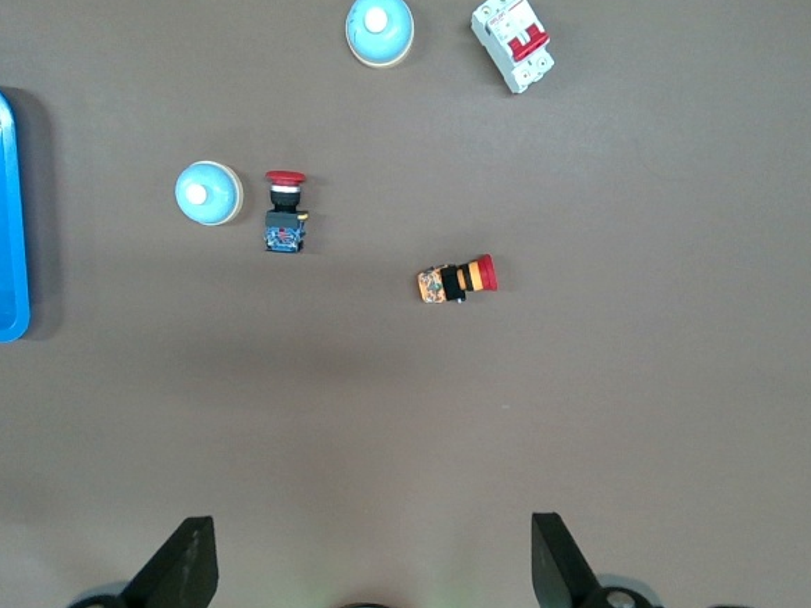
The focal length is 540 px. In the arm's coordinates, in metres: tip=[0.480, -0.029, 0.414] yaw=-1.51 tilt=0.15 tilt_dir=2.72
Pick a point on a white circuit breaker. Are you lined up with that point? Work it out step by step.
White circuit breaker: at (506, 24)
Going straight down, the gripper lands at: (421, 291)
Error right in the image ≈ 0.072 m
Error up in the image ≈ 0.233 m
Image right, in the arm's axes = (cos(yaw), sin(yaw)) = (cos(-1.51), sin(-1.51)) = (0.061, -0.998)
Image up, in the arm's axes = (-sin(yaw), cos(yaw)) = (0.998, 0.061)
Move = error right * image right + error up * image up = 0.072 * (0.061, -0.998) + 0.233 * (0.998, 0.061) = (0.237, -0.058) m
New position = tip + move = (0.480, -0.029) + (0.237, -0.058) = (0.717, -0.087) m
Length of the move = sqrt(0.237^2 + (-0.058)^2) = 0.244 m
Lined up (within 0.02 m)? 0.244 >= 0.02, so no
